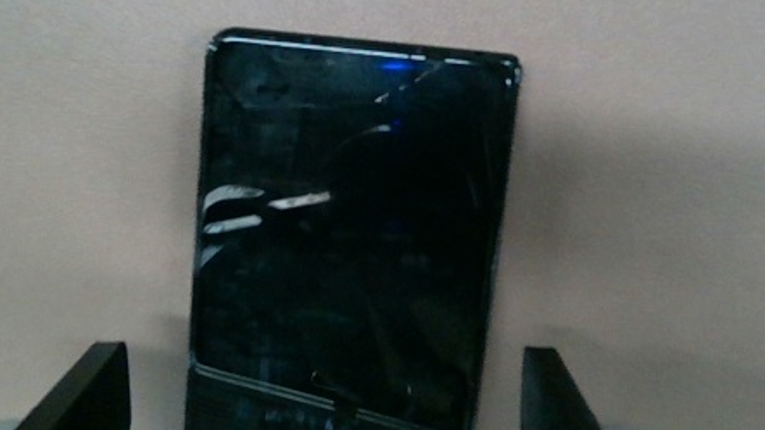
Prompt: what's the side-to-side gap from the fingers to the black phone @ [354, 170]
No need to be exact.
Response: Right: 6 mm

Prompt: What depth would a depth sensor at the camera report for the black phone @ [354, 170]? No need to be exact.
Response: 149 mm

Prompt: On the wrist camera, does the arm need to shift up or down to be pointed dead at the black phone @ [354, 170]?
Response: Up

